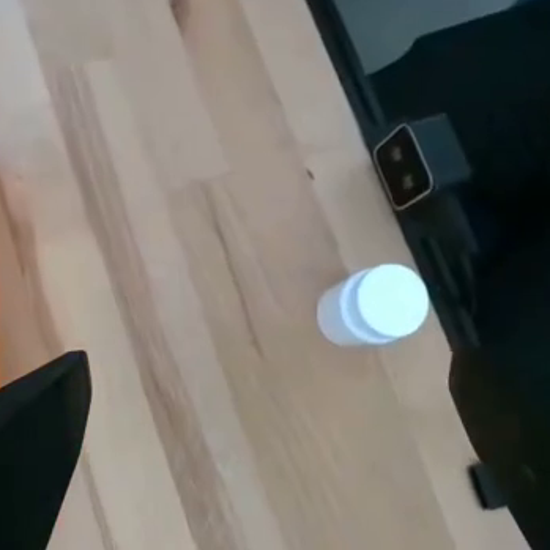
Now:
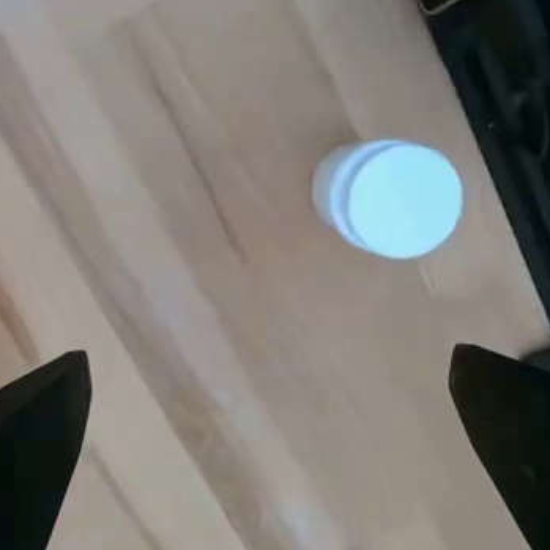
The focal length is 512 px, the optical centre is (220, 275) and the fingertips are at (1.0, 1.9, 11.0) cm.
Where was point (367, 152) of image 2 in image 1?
[363, 273]
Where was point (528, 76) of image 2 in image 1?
[459, 249]
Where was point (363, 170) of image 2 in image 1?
[364, 280]
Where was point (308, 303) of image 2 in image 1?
[307, 399]
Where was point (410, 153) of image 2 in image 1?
[394, 271]
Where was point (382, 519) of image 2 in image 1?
out of view
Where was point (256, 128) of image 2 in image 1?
[280, 265]
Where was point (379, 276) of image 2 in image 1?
[361, 384]
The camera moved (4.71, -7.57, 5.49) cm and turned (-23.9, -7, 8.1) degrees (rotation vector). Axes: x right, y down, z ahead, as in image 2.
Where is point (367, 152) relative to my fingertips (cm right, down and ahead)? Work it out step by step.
Match in image 1: (363, 273)
Lens distortion: small
Without the rotation = (363, 273) rotated by (23.9, 7, -8.1) degrees = (435, 11)
Parallax in y = 11 - 152 = -141 px
Pixels from centre = 11 - 275 = -264 px
Depth = (focal length · move down - pixels from centre · move ahead) / parallax = (512 · (-7.57) - (-264) · 5.49) / (-141) = (-3875.84 - (-1449.36)) / (-141) = -2426.48 / (-141) = 17.2 cm
Right of the camera = (x - centre x) · depth / focal length = (367 - 220) · 17.2 / 512 = 4.9 cm
Down from the camera = (y - centre y) · depth / focal length = (152 - 275) · 17.2 / 512 = -4.1 cm
From the fingertips = (right, down, depth) - fingertips = (4.9, -4.1, 17.2) - (1.0, 1.9, 11.0) = (3.9, -6.0, 6.2) cm
Between the fingers? no
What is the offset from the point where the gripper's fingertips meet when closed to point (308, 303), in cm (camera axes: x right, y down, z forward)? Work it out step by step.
Match in image 1: (307, 399)
Lens distortion: small
Without the rotation = (307, 399) rotated by (23.9, 7, -8.1) degrees = (375, 164)
Parallax in y = 164 - 303 = -139 px
Pixels from centre = 164 - 275 = -111 px
Depth = (focal length · move down - pixels from centre · move ahead) / parallax = (512 · (-7.57) - (-111) · 5.49) / (-139) = (-3875.84 - (-609.39)) / (-139) = -3266.45 / (-139) = 23.5 cm
Right of the camera = (x - centre x) · depth / focal length = (308 - 220) · 23.5 / 512 = 4.0 cm
Down from the camera = (y - centre y) · depth / focal length = (303 - 275) · 23.5 / 512 = 1.3 cm
From the fingertips = (right, down, depth) - fingertips = (4.0, 1.3, 23.5) - (1.0, 1.9, 11.0) = (3.0, -0.6, 12.5) cm
Between the fingers? no
